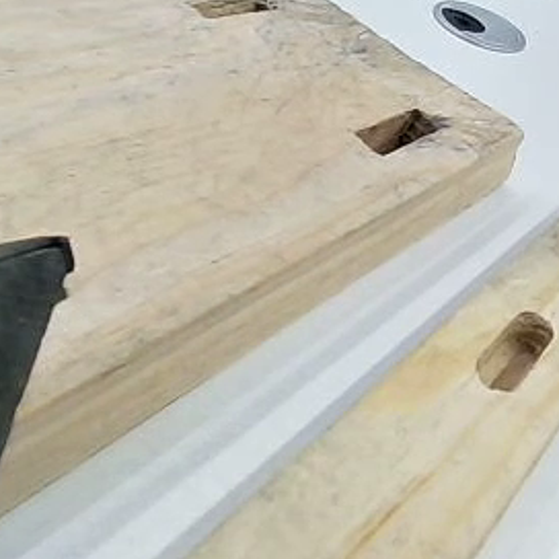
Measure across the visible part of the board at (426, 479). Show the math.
True size ≈ 3.3 cm
Opposite edges: (358, 404), (482, 541)
Size in pixels = √((482 − 358)² + (541 − 404)²) = 185 px
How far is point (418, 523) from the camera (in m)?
0.110
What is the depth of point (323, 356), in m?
0.155
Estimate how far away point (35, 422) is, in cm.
10.4
